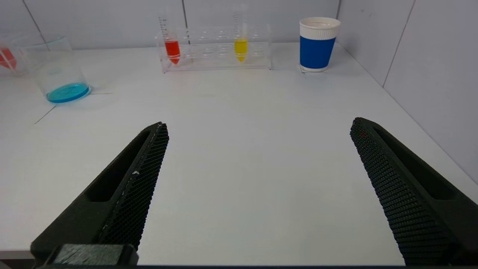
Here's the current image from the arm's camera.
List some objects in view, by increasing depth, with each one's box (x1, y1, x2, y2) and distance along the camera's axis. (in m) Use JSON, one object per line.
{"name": "clear plastic cup", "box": [13, 33, 90, 103], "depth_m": 0.398}
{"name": "blue paper cup", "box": [299, 17, 341, 72], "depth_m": 0.452}
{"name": "yellow liquid tube", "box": [234, 38, 248, 62], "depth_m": 0.502}
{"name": "clear test tube rack", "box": [155, 25, 271, 73], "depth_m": 0.631}
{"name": "red liquid tube", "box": [158, 7, 181, 65], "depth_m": 0.637}

